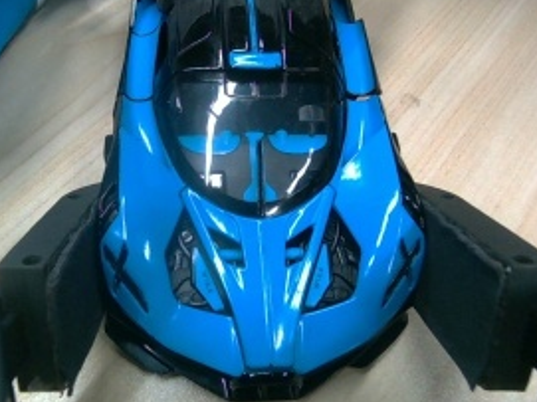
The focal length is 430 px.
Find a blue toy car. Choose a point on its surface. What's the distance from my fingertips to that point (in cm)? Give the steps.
Where the fingertips would meet: pixel (251, 213), depth: about 11.4 cm
Blue toy car: pixel (262, 216), depth: about 8.8 cm
Forward = object depth - fingertip depth = 8.8 - 11.4 = -2.6 cm
Right of the fingertips: about 0.0 cm
Down from the fingertips: about -0.1 cm
Distance = sqrt(forward^2 + right^2 + down^2) = sqrt((-2.6)^2 + 0.0^2 + (-0.1)^2) = 2.6 cm
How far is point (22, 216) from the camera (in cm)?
11.1
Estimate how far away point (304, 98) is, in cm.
9.7
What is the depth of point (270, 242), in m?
0.086
